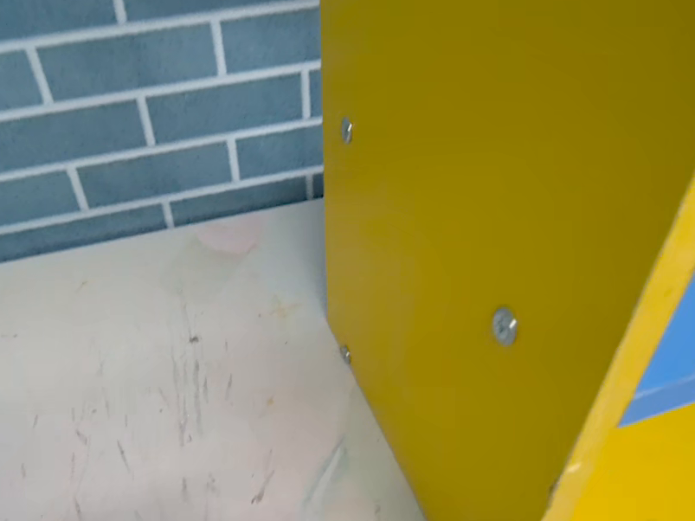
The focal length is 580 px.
I'm checking: pixel [100, 20] further than 55 cm from the camera? Answer yes or no. no
Check which of pixel [508, 334] and pixel [424, 151] is farther from the camera. pixel [424, 151]
Tell me the distance from the camera to pixel [189, 31]. (in centimetres) Just the number. 42.2
Find the depth of pixel [503, 483]. (in centimetres) Just the number. 19.5
If I'm looking through this camera, how far away is pixel [226, 144]? (in centimetres) Just the number. 47.6
